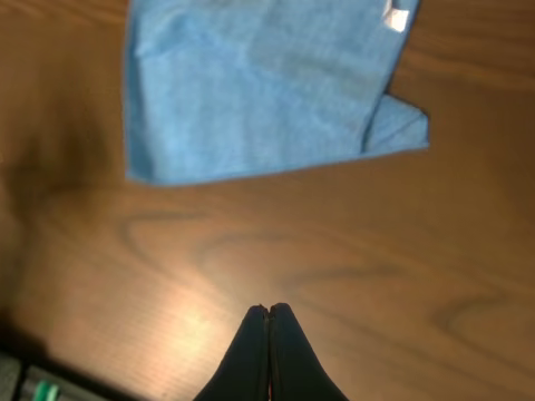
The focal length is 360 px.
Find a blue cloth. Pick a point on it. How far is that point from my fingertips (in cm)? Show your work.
Where the fingertips would meet: at (263, 331), depth ≈ 9.5 cm
Blue cloth: at (259, 74), depth ≈ 36.6 cm
Forward = object depth - fingertip depth = 36.6 - 9.5 = 27.1 cm
Right of the fingertips ≈ -0.5 cm
Down from the fingertips ≈ -16.1 cm
Total distance = sqrt(forward^2 + right^2 + down^2) = sqrt(27.1^2 + (-0.5)^2 + (-16.1)^2) = 31.5 cm
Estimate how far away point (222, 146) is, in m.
0.38
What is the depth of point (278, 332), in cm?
7.7
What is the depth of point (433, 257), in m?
0.32
